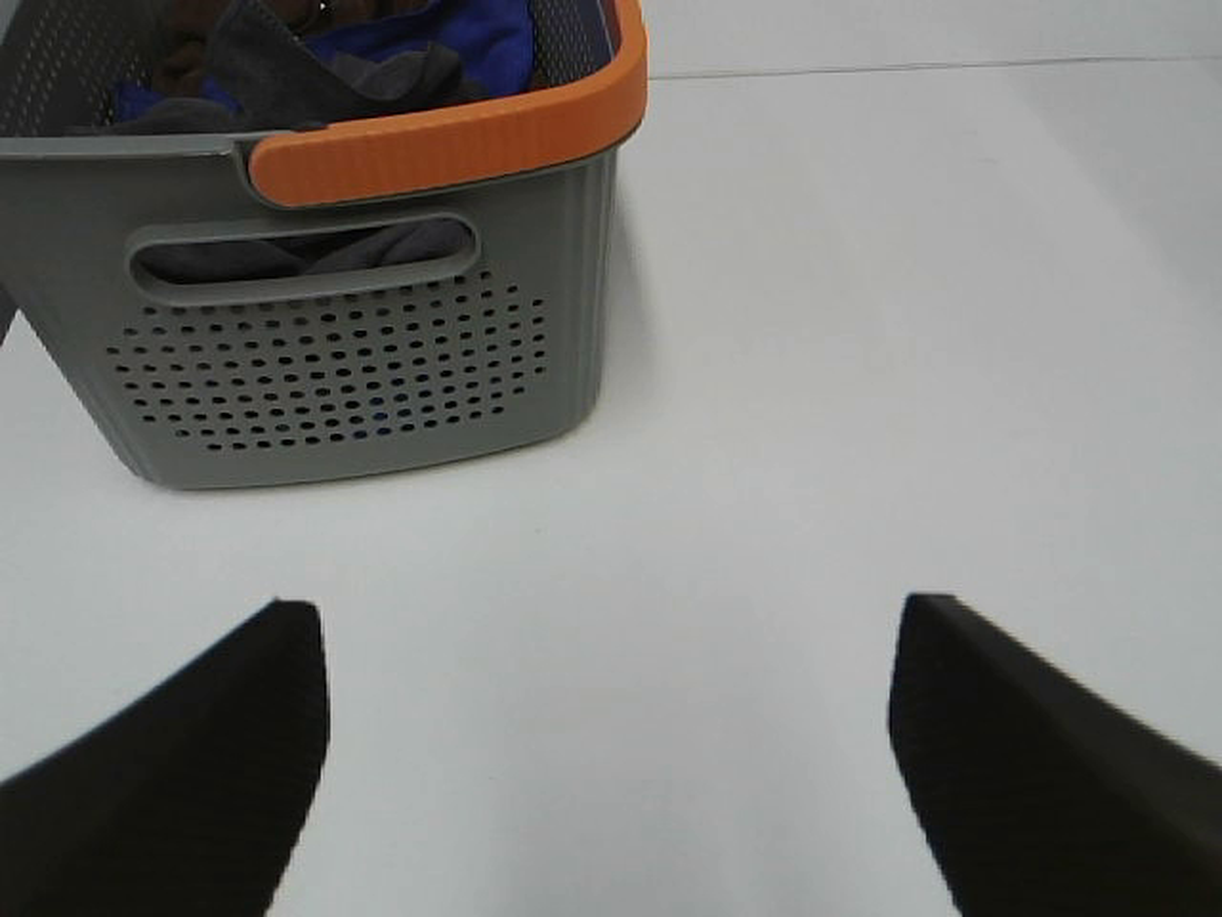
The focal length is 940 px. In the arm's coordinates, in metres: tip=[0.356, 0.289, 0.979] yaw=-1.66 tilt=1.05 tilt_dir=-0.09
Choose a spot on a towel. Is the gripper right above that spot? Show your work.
Towel: at (316, 81)
Going straight down, the gripper lands: below the picture
Error right in the picture ≈ -0.130 m
Error up in the picture ≈ 0.343 m
Picture right, in the arm's axes = (cos(yaw), sin(yaw)) = (cos(-1.66), sin(-1.66)) = (-0.089, -0.996)
Picture up, in the arm's axes = (-sin(yaw), cos(yaw)) = (0.996, -0.089)
Move = error right * picture right + error up * picture up = -0.130 * (-0.089, -0.996) + 0.343 * (0.996, -0.089) = (0.353, 0.099) m
Goal = tip + move = (0.356, 0.289) + (0.353, 0.099) = (0.709, 0.388) m
Distance to move = sqrt(0.353^2 + 0.099^2) = 0.367 m
Lined up (within 0.02 m)? 0.367 >= 0.02, so no
